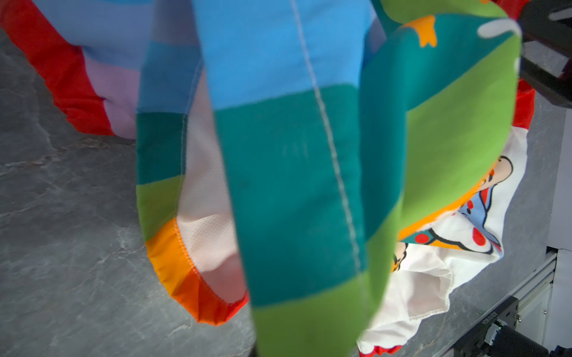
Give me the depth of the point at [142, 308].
5.3 in.
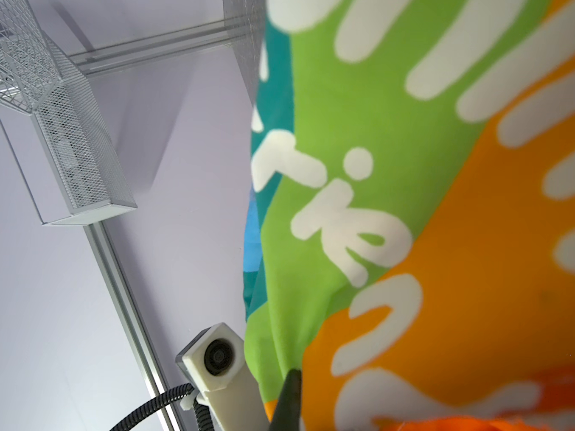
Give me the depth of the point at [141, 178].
24.6 in.
